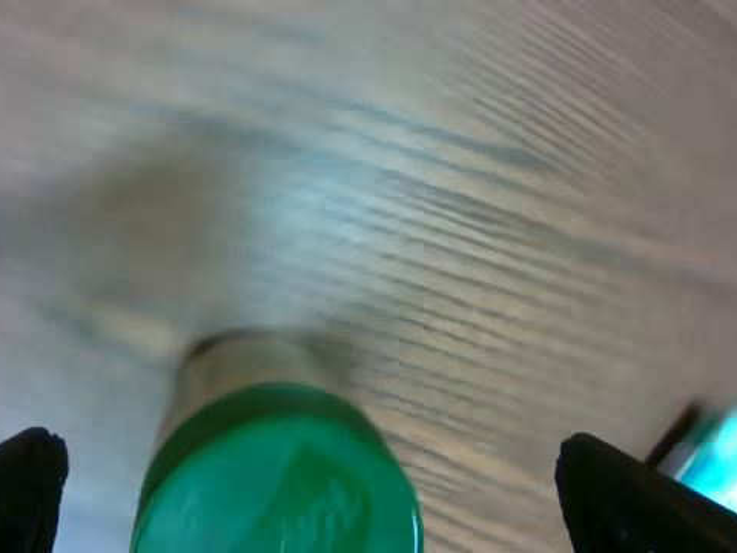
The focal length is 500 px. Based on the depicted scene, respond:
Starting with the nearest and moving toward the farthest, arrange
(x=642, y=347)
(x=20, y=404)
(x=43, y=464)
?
(x=43, y=464), (x=20, y=404), (x=642, y=347)

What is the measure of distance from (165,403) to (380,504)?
0.102 m

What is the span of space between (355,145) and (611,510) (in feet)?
0.463

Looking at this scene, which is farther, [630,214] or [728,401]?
[728,401]

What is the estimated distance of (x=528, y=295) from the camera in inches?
8.48

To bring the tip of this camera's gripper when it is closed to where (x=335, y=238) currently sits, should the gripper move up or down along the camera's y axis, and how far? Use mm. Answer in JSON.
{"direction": "up", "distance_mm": 49}

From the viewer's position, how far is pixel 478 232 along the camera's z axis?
0.205m

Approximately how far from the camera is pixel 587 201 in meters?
0.219

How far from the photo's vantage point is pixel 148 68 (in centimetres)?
16.1

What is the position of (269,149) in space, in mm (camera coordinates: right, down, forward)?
(-36, -46, 176)

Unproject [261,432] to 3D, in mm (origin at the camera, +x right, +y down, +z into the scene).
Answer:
(-21, 31, 97)

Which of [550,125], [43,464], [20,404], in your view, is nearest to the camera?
[43,464]

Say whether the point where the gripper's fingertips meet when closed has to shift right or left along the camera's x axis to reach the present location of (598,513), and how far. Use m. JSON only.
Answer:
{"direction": "right", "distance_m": 0.047}

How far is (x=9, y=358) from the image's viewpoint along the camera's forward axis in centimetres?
15.6

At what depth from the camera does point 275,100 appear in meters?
0.175

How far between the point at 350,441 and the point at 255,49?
0.137 meters

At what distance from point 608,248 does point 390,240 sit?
0.328ft

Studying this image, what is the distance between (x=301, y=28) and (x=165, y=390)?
13.9cm

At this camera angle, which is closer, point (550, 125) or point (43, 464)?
point (43, 464)

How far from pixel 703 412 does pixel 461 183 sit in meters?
0.167

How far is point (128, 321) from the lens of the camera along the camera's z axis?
167 mm

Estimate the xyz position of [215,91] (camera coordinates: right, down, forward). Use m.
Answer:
(-0.053, -0.064, 0.168)

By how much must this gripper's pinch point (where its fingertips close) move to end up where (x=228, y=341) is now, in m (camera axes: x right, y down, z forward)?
(-0.042, -0.011, 0.084)

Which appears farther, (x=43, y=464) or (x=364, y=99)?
(x=364, y=99)

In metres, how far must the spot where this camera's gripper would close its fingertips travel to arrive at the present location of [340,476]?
0.010

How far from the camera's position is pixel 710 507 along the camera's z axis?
0.229ft

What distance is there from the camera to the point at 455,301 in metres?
0.205
